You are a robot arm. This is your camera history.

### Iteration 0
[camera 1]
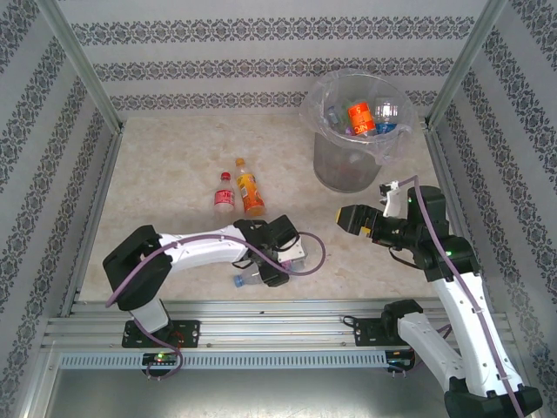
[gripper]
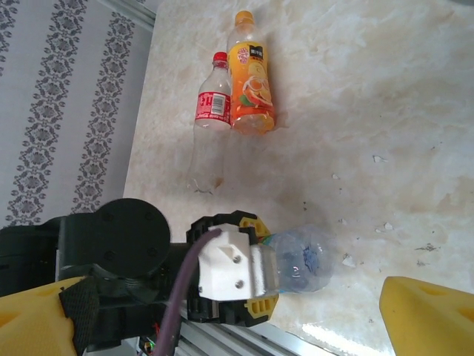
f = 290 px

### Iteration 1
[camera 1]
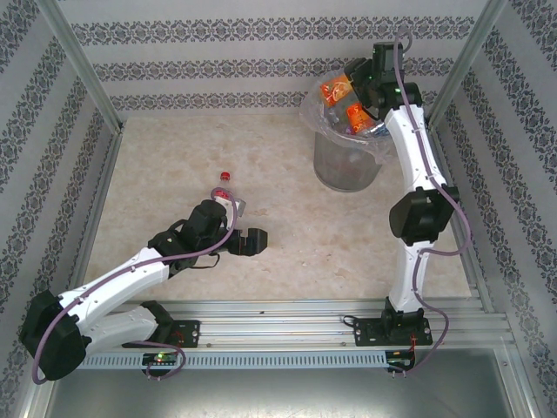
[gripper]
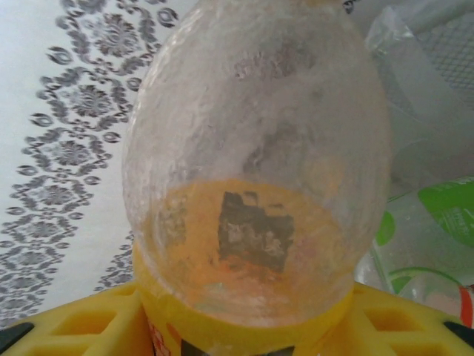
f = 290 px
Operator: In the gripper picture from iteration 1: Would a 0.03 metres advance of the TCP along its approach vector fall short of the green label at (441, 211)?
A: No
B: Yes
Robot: B: Yes
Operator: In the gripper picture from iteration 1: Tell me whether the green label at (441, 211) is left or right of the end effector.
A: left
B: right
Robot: B: right
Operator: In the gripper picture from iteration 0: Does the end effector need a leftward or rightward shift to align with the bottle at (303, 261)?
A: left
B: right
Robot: B: right
